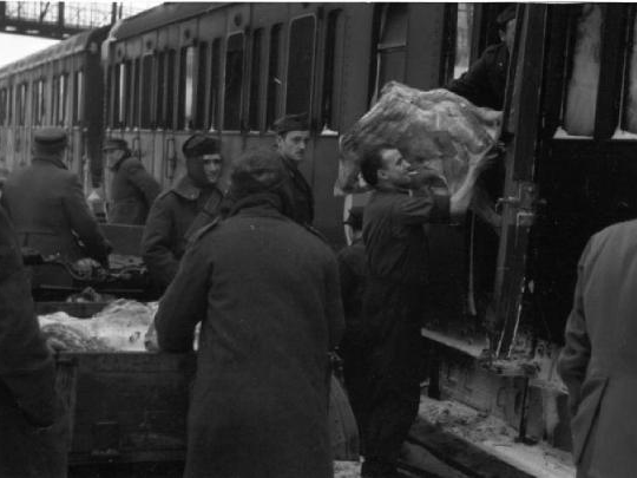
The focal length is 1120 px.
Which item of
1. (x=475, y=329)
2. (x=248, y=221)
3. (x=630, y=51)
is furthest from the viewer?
(x=475, y=329)

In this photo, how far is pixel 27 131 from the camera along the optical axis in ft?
75.1

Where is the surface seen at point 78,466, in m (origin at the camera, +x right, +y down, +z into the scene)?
(-0.98, 0.93, 4.57)

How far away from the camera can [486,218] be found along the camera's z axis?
598cm

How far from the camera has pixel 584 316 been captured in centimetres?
343

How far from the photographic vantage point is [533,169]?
5.70 meters

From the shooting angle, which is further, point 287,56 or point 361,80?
point 287,56

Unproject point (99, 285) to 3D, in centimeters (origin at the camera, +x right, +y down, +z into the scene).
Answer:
(-127, 27, 652)

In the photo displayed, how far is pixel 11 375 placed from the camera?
308 centimetres

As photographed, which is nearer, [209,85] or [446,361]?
[446,361]

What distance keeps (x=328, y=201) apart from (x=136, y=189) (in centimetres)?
257

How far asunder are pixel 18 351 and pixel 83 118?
15.2 metres

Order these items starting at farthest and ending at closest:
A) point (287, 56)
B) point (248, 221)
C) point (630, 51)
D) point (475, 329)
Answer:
1. point (287, 56)
2. point (475, 329)
3. point (630, 51)
4. point (248, 221)

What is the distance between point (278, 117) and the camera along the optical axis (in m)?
8.83

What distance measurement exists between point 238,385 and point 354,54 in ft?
14.0

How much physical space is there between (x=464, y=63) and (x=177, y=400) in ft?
9.76

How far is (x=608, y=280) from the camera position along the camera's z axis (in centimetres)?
325

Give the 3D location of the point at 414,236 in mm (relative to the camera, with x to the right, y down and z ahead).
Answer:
(492, -12, 5761)

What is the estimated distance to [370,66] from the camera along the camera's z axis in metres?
7.35

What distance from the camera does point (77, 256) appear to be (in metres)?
6.85

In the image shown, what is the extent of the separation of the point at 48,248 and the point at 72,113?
41.2 feet

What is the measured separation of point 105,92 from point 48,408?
13.5 metres

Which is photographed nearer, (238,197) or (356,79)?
(238,197)
